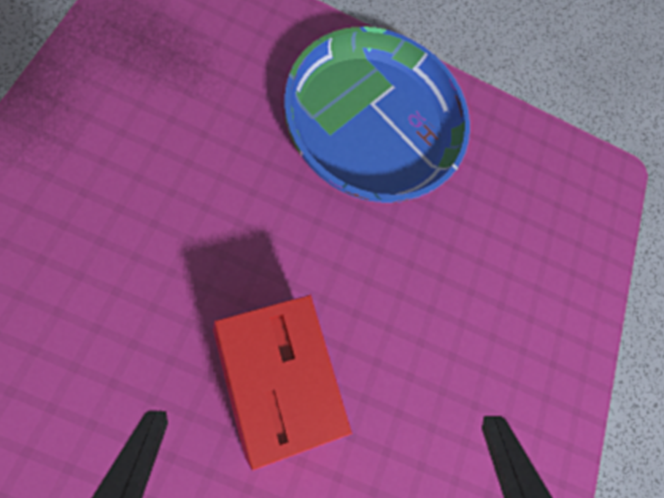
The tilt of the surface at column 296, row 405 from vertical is 90°.
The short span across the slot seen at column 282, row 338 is 0.6 cm.
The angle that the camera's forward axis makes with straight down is 20°.
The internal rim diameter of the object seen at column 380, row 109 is 10.4 cm.
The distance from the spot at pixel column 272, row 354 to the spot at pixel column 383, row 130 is 15.2 cm.
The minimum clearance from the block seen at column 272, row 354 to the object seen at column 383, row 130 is 6.3 cm.
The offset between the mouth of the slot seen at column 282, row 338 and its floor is 0.6 cm.
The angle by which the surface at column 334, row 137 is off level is 0°.
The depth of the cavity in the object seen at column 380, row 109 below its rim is 1.6 cm.
